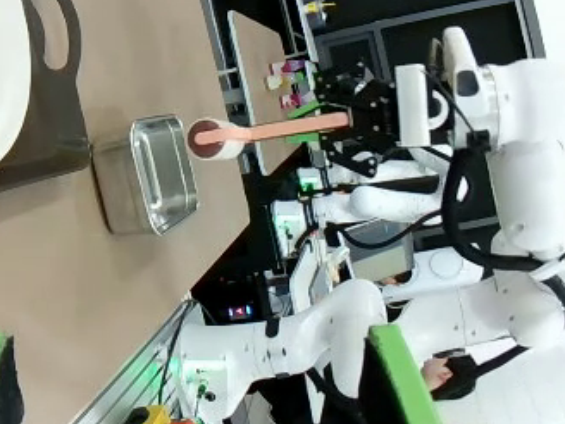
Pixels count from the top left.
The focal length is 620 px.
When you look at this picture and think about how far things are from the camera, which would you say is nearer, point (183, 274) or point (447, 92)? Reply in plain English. Point (447, 92).
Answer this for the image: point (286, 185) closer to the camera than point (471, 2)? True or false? true
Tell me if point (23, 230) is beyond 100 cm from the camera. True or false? false
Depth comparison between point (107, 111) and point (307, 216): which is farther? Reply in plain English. Point (307, 216).
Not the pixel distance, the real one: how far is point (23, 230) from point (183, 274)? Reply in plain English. Somewhere around 37.1 cm.
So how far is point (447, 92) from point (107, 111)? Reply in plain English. Estimated: 38.1 cm.
